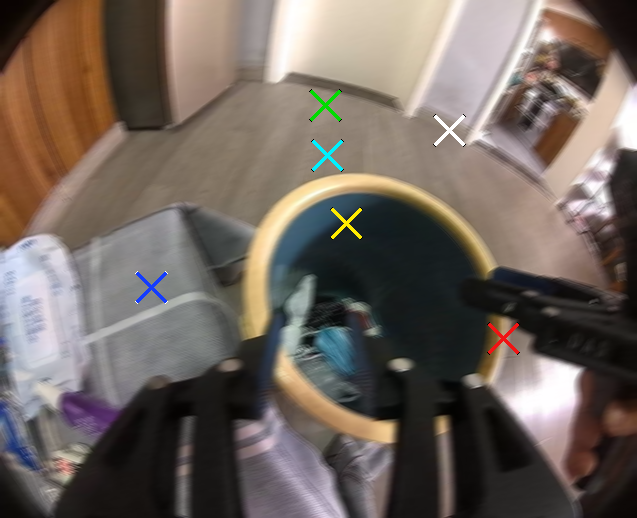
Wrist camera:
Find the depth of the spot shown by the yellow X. 27.6cm
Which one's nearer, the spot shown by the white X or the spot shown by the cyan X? The spot shown by the cyan X
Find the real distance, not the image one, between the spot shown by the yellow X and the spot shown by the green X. 93.7cm
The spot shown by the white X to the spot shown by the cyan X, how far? 90.3cm
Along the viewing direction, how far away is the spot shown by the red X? 17.4cm
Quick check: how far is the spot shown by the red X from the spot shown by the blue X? 32.8cm
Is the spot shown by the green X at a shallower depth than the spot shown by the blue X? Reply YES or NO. NO
